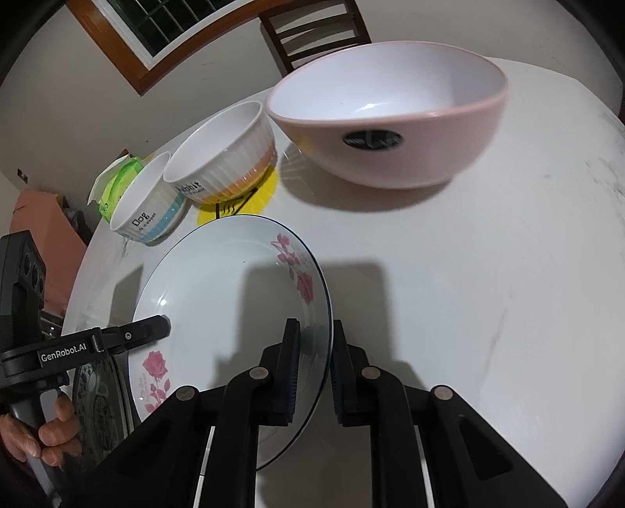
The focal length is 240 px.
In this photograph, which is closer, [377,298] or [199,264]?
[377,298]

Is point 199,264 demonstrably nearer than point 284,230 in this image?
No

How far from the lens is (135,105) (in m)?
0.771

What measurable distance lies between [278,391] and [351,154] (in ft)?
0.322

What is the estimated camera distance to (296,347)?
9.5 cm

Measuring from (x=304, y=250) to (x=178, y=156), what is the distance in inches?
7.66

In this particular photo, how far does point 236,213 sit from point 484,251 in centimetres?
20.2

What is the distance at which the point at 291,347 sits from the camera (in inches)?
3.68

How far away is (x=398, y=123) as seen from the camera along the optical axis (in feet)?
0.236

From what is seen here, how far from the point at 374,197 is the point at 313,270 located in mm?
80

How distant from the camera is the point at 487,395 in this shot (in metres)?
0.083

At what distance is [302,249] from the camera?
0.424 ft

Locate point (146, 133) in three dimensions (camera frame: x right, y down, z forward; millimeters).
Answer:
(-909, -729, 939)

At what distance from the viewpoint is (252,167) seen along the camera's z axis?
18.3 centimetres

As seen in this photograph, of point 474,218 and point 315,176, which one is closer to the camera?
point 474,218

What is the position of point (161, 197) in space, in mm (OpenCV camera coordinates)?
(-151, -69, 202)

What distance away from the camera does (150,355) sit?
15.2cm

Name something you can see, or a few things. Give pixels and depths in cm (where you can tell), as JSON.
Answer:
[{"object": "pink bowl", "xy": [391, 117], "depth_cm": 7.2}, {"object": "green tissue pack", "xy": [117, 183], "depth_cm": 32.5}, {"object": "blue-patterned plate", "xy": [97, 403]}, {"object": "round white table", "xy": [468, 274], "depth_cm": 11.5}]
